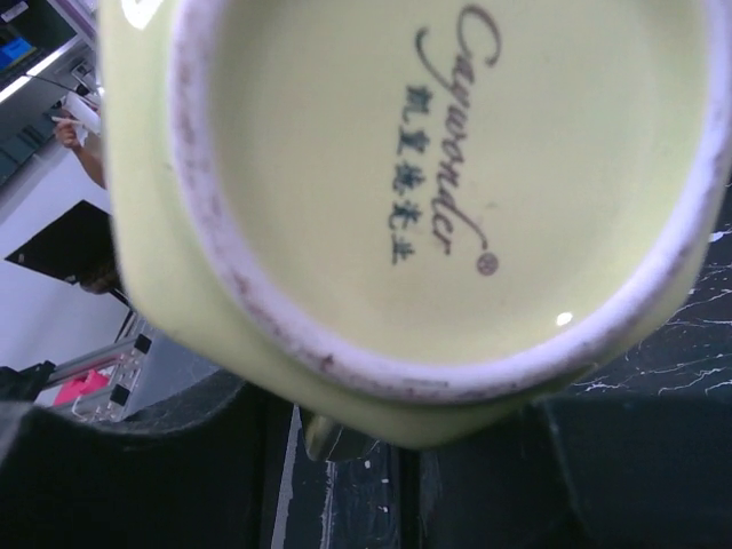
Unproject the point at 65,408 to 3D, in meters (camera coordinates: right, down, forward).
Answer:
(-0.556, 0.240, 0.821)

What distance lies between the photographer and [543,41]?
0.184ft

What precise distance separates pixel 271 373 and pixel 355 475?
449 mm

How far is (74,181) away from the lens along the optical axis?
2405 millimetres

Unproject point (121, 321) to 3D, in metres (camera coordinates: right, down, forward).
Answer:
(-1.345, 0.237, 2.451)

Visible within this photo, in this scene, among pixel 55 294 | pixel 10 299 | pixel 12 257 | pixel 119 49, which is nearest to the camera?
pixel 119 49

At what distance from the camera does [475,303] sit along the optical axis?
6.2cm

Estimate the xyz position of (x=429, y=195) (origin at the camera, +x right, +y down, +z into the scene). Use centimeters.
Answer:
(0.8, -1.1, 5.8)

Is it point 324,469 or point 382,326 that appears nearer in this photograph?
point 382,326

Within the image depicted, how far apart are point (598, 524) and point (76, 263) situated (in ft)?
5.434

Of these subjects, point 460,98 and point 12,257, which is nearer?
point 460,98

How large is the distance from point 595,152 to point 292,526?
1.637ft

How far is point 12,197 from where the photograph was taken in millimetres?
2127

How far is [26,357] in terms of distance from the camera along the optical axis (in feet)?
6.656

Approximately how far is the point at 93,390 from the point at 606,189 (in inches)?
37.90

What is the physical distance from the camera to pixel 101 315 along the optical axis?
237.0cm

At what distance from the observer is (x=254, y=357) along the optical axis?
0.061 meters

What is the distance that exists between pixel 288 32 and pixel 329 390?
4.6 cm

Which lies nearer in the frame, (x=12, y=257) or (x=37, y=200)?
(x=12, y=257)

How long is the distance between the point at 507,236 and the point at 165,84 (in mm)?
47

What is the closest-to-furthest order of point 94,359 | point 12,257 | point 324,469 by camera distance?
1. point 324,469
2. point 94,359
3. point 12,257

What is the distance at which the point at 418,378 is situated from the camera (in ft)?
0.198

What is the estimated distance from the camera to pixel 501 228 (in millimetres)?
60
